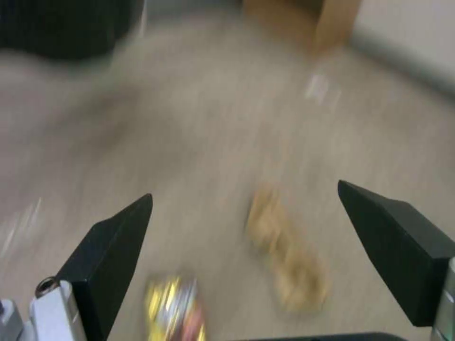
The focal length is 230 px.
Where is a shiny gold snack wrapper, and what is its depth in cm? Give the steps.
Pixel: (174, 316)
Edges: (145, 311), (201, 307)
Size in pixels = √((201 - 145)² + (311 - 307)²) = 56 px
True size ≈ 7.7 cm
Distance from the camera = focal length × true size / size in pixels = 230 × 7.7 / 56 = 31.6 cm
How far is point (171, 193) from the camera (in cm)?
43.6
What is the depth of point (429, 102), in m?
0.781
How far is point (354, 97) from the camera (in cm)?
72.7
